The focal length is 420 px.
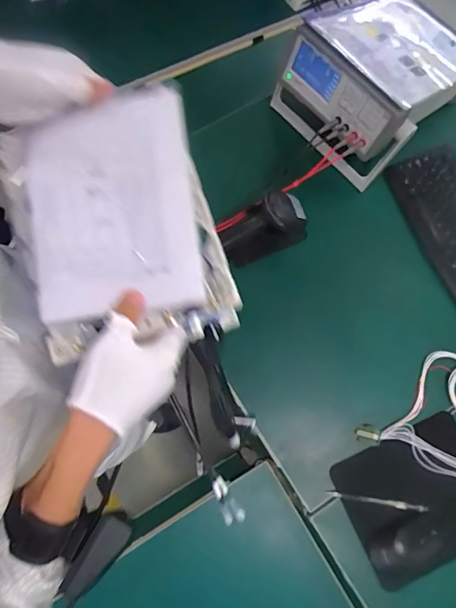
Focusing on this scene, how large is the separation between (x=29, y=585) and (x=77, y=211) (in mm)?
314

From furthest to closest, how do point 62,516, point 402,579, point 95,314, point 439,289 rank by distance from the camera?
1. point 439,289
2. point 402,579
3. point 95,314
4. point 62,516

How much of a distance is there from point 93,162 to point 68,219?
0.191ft

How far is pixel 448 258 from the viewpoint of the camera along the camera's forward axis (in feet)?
2.534

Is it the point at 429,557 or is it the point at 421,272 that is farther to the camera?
the point at 421,272

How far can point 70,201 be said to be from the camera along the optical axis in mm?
393

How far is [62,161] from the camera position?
401mm

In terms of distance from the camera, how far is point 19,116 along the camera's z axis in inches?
15.68

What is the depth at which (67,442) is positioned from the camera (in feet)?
1.073

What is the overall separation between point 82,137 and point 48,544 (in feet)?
1.175

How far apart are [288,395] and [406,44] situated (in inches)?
25.27

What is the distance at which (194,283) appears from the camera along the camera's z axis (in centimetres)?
38.8

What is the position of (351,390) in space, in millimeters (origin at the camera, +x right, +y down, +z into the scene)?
(216, 151, 734)

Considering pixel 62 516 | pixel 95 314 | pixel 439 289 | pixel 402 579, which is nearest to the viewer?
pixel 62 516

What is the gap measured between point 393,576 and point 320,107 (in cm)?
76.8

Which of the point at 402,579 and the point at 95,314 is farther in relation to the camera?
the point at 402,579

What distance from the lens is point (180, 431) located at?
1.318 meters

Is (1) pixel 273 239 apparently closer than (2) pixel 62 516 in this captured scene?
No

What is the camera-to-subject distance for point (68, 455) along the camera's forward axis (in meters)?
0.325

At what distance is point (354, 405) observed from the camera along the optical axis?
0.723 meters

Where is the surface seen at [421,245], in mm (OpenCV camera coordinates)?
(362, -109, 786)

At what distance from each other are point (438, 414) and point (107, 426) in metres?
0.593

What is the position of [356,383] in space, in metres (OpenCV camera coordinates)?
(0.225, 0.139, 0.738)
